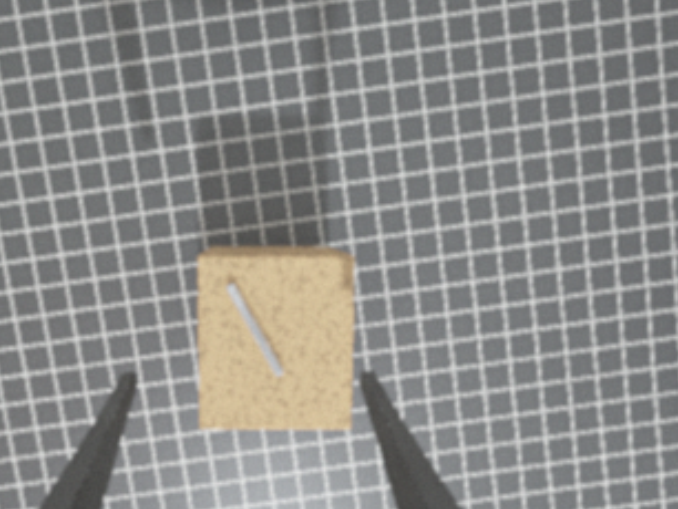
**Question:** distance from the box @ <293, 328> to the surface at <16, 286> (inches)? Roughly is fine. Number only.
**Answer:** 6

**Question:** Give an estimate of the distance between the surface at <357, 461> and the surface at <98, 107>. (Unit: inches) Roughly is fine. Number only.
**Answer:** 10

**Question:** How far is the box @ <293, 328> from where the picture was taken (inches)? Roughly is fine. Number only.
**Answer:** 7

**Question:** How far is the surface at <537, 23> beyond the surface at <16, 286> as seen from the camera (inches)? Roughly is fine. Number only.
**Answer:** 2

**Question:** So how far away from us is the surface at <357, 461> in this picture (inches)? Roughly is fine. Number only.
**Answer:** 10

